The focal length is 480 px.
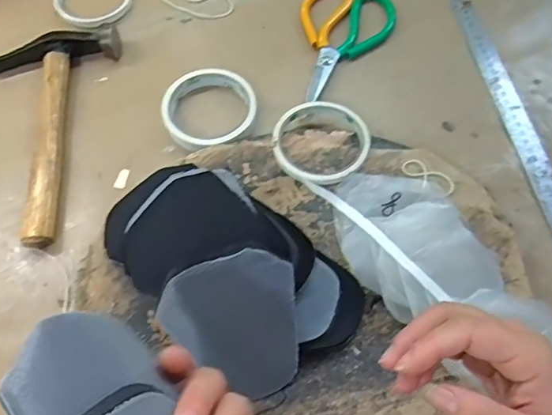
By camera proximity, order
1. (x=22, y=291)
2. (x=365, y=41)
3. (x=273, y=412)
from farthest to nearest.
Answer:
(x=365, y=41) > (x=22, y=291) > (x=273, y=412)

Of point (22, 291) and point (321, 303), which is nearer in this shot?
point (321, 303)

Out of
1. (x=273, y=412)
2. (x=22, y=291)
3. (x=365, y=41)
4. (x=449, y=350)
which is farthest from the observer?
(x=365, y=41)

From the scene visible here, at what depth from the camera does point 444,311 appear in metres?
0.27

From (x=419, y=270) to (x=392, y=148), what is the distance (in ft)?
0.42

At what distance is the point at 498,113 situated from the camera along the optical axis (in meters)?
0.47

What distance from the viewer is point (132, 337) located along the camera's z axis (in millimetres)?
251

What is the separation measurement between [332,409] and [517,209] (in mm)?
239

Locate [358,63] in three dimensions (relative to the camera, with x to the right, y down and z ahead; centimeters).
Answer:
(8.5, -14.7, 49.8)

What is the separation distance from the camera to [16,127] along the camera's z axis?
1.552 ft

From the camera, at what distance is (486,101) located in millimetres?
477

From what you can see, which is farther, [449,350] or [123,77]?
[123,77]

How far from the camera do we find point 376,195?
0.40 metres

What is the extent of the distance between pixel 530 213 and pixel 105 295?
369mm

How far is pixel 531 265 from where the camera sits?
0.39m

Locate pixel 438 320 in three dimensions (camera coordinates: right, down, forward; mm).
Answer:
(92, 64, 268)

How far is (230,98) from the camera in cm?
47.9

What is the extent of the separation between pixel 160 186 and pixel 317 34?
0.24 m

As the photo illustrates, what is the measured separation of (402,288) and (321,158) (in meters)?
0.14

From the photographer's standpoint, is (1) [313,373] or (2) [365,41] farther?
(2) [365,41]

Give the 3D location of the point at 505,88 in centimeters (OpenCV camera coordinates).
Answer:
(22.6, -11.7, 47.4)

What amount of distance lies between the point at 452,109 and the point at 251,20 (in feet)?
0.76

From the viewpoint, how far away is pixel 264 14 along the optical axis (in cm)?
52.7
